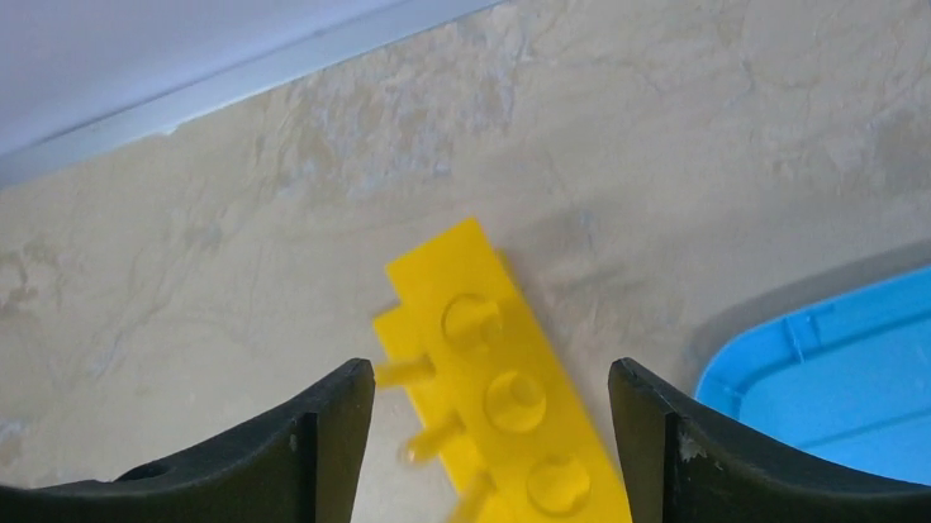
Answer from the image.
> Is the gripper going to be short of the blue lid even after moving 38 millimetres in the direction it points?
yes
> Lateral offset, tool tip to the blue lid?
Just about 180 millimetres right.
